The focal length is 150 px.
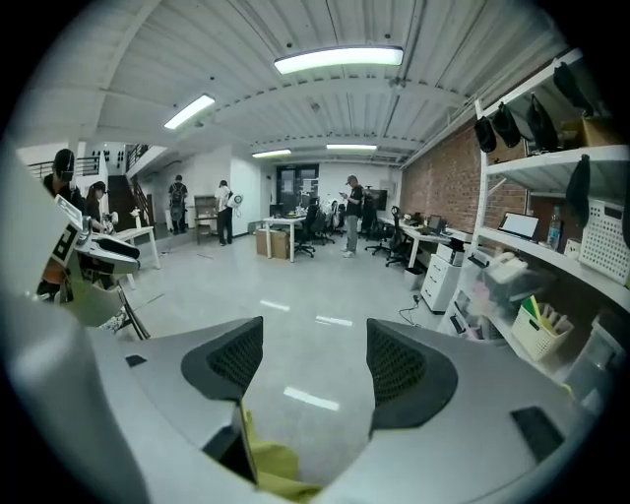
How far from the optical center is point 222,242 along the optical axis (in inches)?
128.13

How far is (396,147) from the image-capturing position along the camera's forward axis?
2967 millimetres

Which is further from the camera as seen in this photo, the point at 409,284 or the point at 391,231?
the point at 391,231

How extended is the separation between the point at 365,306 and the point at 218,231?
342.8 centimetres

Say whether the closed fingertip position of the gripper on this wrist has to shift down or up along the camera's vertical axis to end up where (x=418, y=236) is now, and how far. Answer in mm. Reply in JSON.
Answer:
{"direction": "up", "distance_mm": 220}

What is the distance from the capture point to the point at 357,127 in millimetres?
2686

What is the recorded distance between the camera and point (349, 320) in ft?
4.352

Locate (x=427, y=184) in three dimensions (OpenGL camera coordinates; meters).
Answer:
(2.393, 1.368, -2.580)

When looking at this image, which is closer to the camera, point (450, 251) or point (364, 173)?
point (450, 251)

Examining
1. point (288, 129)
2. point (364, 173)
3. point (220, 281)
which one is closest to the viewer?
point (220, 281)

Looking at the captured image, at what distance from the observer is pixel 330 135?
3.210m

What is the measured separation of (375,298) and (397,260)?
1.370m

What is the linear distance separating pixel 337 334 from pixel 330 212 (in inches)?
115.29

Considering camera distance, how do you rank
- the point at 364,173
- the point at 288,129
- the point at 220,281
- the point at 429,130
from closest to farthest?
the point at 220,281 → the point at 429,130 → the point at 288,129 → the point at 364,173

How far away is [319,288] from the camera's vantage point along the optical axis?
184.4cm

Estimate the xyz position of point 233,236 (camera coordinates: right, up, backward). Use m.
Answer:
(-2.403, 0.354, -4.062)

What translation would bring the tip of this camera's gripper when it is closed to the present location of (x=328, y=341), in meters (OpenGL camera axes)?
(0.112, -0.695, -0.982)

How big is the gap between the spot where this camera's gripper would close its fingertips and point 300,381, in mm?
1025

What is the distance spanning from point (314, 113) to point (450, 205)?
2.911m

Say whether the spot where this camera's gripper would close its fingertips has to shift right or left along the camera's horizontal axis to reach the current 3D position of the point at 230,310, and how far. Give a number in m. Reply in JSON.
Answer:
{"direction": "left", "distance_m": 0.841}

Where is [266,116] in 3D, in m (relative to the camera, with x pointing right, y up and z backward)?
(-0.987, 2.664, -2.330)

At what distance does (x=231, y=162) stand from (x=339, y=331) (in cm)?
455.9

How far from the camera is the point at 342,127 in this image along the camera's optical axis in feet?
9.059

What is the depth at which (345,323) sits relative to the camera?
4.210ft

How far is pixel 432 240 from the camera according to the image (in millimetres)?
1730

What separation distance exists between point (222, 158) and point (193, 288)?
12.091 feet

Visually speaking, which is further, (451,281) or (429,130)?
(429,130)
